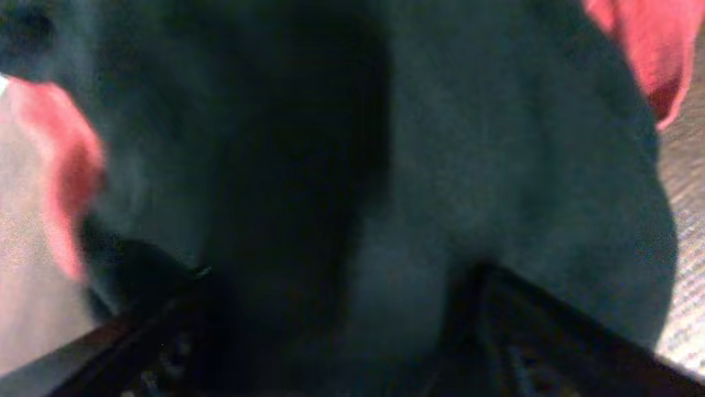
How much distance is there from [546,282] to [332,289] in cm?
5.6

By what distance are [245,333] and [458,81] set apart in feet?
0.290

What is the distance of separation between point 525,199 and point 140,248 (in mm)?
108

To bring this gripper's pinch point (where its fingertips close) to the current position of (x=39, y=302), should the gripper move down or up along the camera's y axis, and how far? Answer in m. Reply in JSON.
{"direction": "down", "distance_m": 0.030}

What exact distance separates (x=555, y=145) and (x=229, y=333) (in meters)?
0.101

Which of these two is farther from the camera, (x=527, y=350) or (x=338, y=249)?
(x=338, y=249)

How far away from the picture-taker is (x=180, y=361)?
3.34 inches

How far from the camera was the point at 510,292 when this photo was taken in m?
0.079

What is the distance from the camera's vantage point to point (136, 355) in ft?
0.224

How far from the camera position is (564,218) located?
0.094 metres

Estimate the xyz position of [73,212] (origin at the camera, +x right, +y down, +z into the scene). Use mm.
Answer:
(-105, 6, 135)

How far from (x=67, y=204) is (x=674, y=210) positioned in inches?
8.14

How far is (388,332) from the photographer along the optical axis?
0.296ft

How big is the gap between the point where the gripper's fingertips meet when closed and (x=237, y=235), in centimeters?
3.9

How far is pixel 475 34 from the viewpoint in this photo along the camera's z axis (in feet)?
0.324

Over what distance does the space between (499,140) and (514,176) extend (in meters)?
0.011

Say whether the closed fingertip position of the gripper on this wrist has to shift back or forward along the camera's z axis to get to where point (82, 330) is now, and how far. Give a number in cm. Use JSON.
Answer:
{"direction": "forward", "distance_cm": 10.6}

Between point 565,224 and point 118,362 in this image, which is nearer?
point 118,362

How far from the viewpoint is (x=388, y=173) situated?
9.4 centimetres

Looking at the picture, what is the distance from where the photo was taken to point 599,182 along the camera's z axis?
0.095 m

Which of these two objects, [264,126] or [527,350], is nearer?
[527,350]

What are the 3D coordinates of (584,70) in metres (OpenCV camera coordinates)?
(0.066, -0.035, 0.099)

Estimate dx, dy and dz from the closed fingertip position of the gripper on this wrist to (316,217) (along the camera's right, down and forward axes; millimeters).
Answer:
(-8, -29, 0)

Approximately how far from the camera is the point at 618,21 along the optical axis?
10.1 centimetres

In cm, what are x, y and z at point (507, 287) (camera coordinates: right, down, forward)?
(3.6, 2.0, 8.1)
